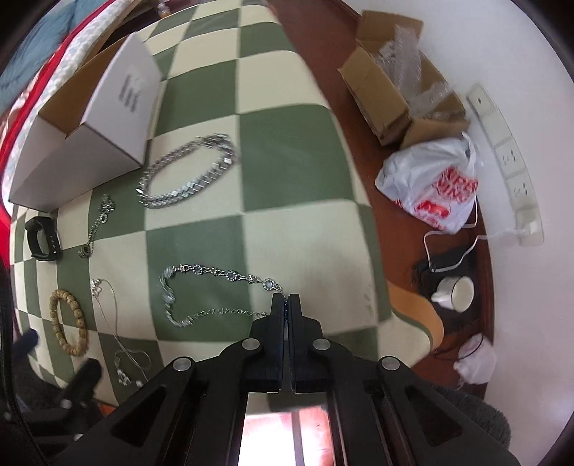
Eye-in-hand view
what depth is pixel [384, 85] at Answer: approx. 42.7 centimeters
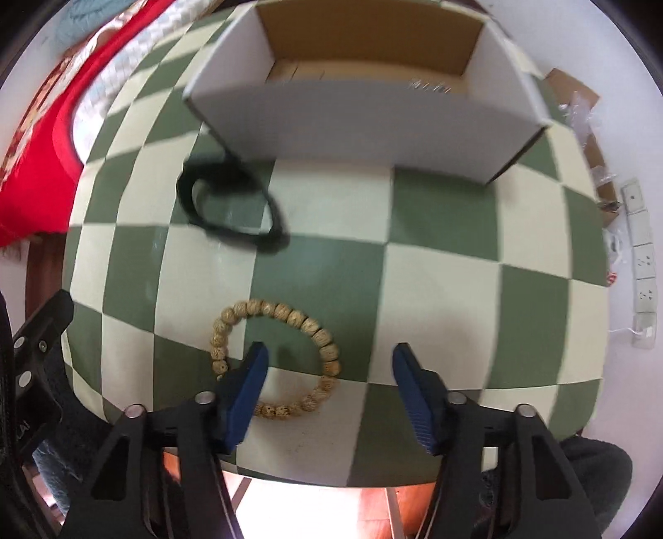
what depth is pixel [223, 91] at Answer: approx. 8.8 centimeters
